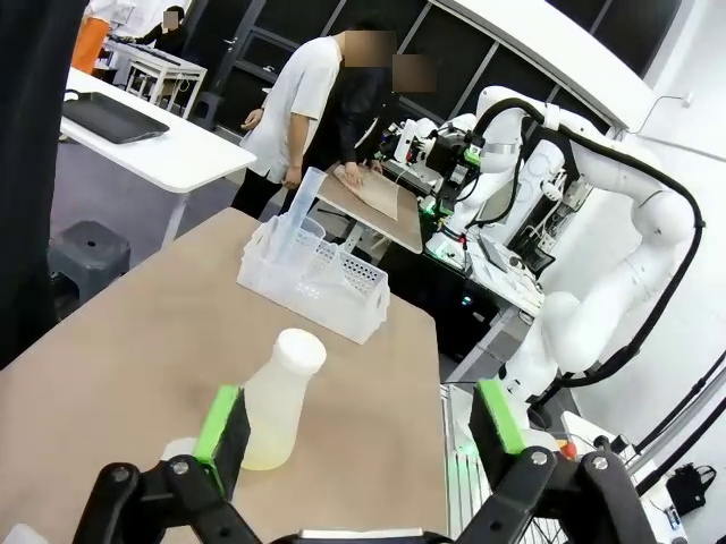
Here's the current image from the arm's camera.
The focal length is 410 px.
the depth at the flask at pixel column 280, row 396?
Around 0.40 meters.
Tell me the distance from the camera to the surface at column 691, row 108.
Around 3.01 meters.
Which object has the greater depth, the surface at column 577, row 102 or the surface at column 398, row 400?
The surface at column 577, row 102.
